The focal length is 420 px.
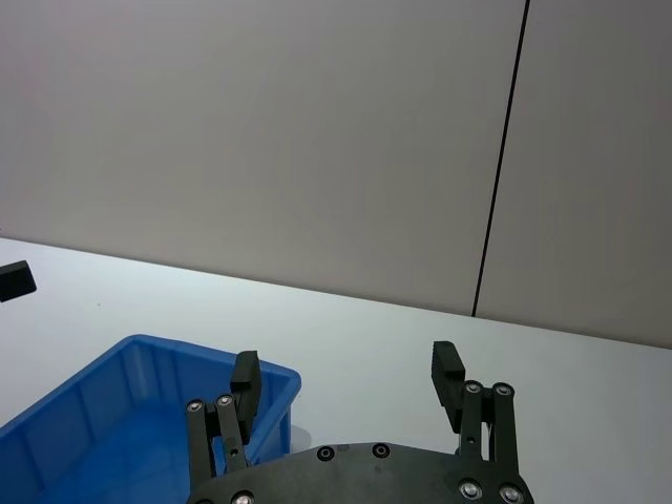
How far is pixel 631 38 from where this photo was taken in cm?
40.6

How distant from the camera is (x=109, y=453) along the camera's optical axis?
34.6 centimetres

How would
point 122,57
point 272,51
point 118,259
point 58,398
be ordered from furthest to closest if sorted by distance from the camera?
point 118,259
point 122,57
point 272,51
point 58,398

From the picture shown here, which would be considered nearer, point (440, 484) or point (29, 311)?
point (440, 484)

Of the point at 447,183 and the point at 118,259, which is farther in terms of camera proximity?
the point at 118,259

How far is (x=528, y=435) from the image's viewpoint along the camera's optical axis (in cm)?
38.1

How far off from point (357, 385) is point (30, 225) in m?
0.679

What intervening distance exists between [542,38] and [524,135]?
0.100 m

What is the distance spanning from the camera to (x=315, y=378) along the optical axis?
0.447 metres

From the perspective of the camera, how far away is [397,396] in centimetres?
42.4

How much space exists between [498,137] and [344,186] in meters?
0.198

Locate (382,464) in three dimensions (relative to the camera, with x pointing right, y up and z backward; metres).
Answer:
(0.012, -0.052, -0.100)

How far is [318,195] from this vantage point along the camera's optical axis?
57.1 cm

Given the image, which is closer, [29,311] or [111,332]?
[111,332]

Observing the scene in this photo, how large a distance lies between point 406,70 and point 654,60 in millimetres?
246

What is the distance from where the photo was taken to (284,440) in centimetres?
34.3

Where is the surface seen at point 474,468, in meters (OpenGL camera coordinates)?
(0.033, -0.051, -0.098)

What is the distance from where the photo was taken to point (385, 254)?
578mm

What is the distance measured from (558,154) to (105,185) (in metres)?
0.653

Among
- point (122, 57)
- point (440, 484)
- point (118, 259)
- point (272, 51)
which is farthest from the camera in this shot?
point (118, 259)

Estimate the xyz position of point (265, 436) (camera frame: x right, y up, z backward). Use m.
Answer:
(-0.048, -0.128, -0.287)

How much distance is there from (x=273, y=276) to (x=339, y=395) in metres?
0.264

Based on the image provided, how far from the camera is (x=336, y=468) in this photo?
0.100m
